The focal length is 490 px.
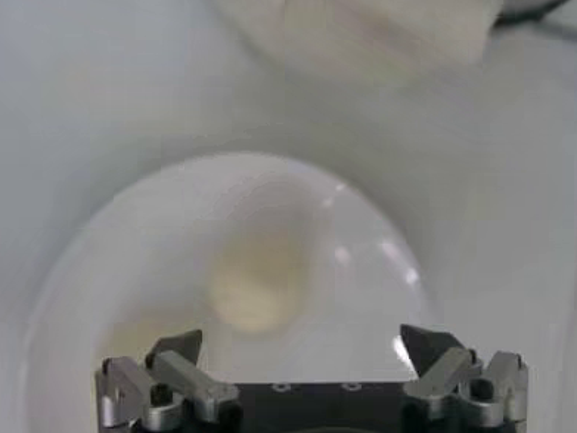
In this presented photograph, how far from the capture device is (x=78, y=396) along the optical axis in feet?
1.10

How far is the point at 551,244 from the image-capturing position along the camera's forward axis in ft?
1.56

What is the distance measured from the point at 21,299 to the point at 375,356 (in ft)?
0.89

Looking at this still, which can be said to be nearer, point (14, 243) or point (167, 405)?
point (167, 405)

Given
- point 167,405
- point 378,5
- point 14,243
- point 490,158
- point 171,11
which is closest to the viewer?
point 167,405

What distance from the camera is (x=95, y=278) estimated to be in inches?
13.14

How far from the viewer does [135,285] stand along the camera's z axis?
347 mm

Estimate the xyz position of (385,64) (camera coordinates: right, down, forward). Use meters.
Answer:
(0.069, -0.107, 0.347)

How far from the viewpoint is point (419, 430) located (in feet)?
0.47

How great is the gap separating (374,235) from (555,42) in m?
0.29

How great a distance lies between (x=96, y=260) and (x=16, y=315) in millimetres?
65

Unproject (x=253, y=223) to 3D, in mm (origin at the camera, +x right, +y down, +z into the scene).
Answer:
(-27, 6, 376)

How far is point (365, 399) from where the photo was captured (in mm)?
153

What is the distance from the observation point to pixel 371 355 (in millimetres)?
405

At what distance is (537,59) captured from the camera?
48.0 cm

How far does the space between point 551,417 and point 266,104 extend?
402mm

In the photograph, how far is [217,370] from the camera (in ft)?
1.21

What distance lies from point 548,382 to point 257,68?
399mm

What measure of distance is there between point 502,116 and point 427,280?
0.570 feet

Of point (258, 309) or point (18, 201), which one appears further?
point (258, 309)

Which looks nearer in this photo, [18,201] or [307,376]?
[18,201]

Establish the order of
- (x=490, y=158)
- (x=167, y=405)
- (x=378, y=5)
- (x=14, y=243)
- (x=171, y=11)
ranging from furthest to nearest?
1. (x=490, y=158)
2. (x=171, y=11)
3. (x=14, y=243)
4. (x=378, y=5)
5. (x=167, y=405)

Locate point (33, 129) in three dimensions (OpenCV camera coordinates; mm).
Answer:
(-178, -60, 338)
